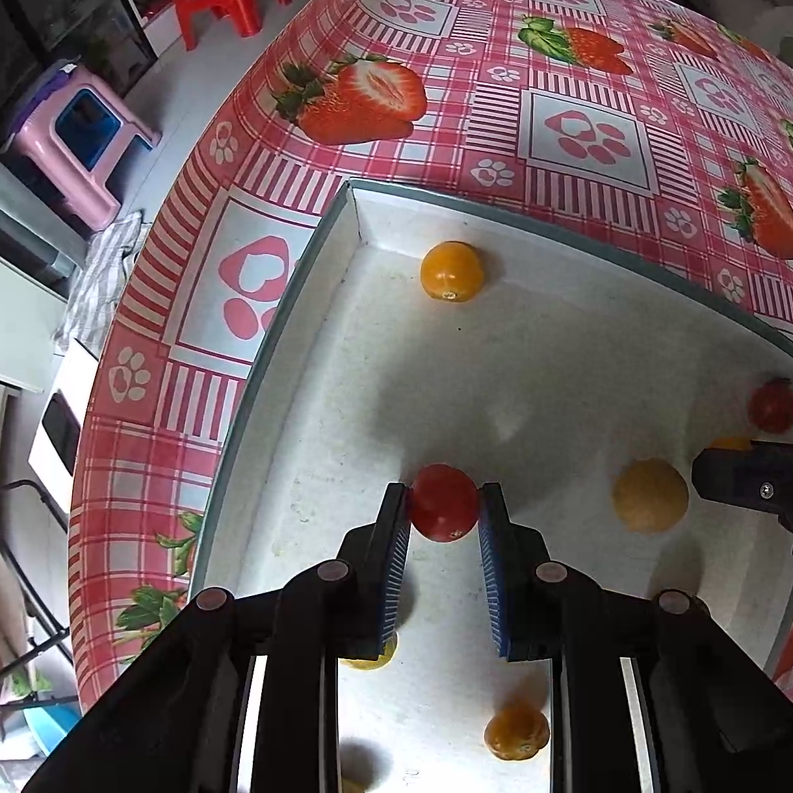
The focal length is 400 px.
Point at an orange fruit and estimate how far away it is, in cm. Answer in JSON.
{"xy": [450, 269], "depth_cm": 13.0}
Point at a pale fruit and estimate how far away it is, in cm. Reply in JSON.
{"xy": [649, 492], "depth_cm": 11.2}
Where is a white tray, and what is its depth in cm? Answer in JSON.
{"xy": [588, 360], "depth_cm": 14.3}
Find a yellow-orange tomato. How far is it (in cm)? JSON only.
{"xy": [519, 729], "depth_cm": 9.5}
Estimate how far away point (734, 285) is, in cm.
15.9
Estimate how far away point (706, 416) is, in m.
0.141
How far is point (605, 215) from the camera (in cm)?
16.1
